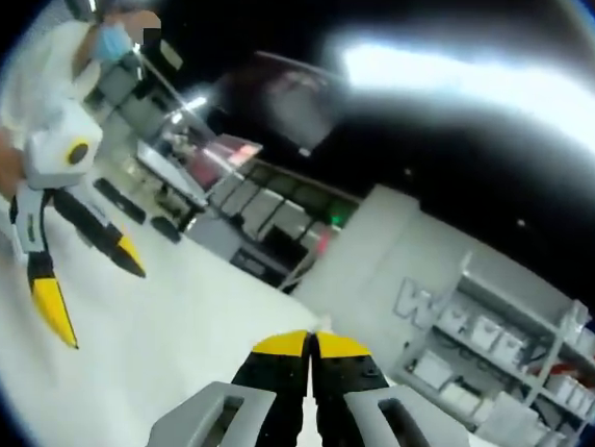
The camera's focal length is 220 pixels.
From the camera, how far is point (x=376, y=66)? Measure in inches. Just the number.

59.4

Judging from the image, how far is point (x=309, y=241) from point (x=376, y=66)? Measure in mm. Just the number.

3084

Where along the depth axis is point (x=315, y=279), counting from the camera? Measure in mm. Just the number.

2875

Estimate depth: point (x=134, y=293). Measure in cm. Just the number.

22.7

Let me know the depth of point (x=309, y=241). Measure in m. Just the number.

4.017

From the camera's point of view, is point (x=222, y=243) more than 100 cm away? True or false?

true

